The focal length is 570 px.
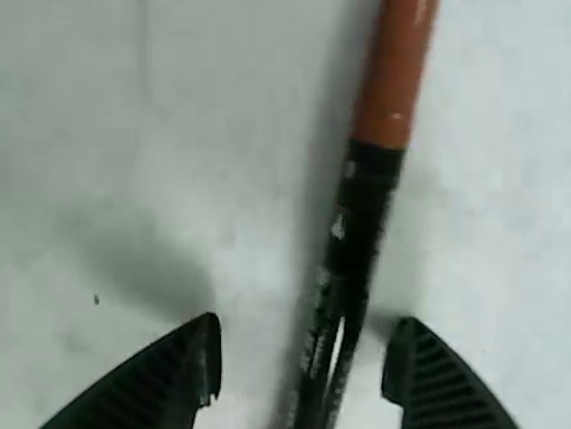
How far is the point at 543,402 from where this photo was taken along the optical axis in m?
0.133

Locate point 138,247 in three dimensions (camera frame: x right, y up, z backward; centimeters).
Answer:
(-3.0, -0.7, -11.7)

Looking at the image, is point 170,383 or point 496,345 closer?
point 170,383

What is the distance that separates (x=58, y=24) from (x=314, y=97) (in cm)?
4.7

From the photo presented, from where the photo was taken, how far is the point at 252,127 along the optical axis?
10.8cm

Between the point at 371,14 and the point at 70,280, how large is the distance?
0.079 metres

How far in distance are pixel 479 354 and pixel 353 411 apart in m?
0.031

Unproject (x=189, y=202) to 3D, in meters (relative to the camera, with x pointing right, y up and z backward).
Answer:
(-0.019, 0.002, -0.113)

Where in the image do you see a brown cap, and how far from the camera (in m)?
(396, 65), 0.098 m

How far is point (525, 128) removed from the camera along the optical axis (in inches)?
4.34

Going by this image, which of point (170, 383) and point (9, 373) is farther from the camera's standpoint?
point (9, 373)

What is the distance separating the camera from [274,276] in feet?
0.393

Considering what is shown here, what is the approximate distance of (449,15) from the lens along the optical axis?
0.103m

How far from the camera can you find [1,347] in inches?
4.93

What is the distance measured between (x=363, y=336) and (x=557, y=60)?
6.4 centimetres

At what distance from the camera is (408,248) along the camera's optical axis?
0.118 m

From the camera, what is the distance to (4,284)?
0.391ft
